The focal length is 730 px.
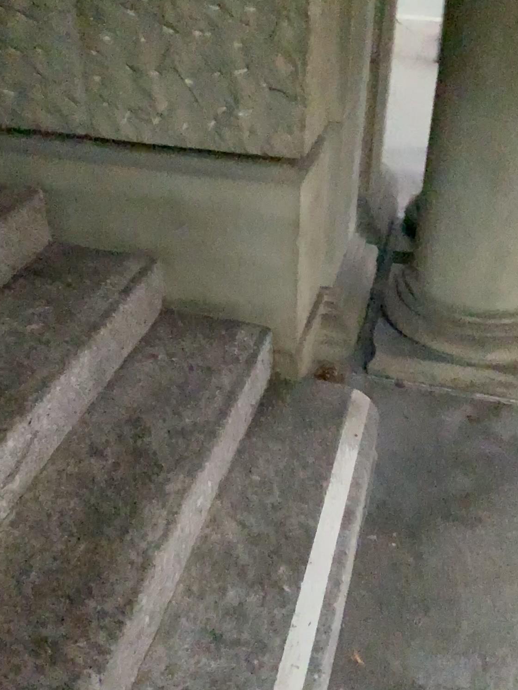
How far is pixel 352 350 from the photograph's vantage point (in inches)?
92.4

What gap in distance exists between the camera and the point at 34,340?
159 centimetres

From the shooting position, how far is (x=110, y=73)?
5.43 ft

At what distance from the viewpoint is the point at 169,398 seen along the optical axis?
1678 millimetres

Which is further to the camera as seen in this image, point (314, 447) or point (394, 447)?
point (394, 447)

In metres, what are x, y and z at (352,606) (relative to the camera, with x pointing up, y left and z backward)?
(-0.56, -0.20, -1.59)

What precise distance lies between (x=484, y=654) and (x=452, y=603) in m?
0.12

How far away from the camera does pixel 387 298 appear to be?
2292 mm

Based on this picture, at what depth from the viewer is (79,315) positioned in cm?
168

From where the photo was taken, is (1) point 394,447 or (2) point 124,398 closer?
(2) point 124,398

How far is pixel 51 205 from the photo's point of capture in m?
1.91

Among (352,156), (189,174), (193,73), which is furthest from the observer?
(352,156)

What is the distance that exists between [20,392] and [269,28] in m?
0.90

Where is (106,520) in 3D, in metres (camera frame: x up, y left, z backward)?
(-0.33, 0.29, -1.39)

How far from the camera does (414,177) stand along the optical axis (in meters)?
2.98

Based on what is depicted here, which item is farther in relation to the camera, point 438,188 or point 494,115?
point 438,188

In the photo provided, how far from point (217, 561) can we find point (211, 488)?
170 mm

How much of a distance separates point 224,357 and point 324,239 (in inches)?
21.2

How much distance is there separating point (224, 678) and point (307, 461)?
551 mm

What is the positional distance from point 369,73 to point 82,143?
114 cm

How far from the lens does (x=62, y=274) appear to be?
6.00 ft

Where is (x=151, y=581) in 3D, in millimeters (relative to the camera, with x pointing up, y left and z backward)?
(-426, 192, -1338)

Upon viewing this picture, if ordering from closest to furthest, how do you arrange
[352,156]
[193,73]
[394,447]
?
[193,73]
[394,447]
[352,156]
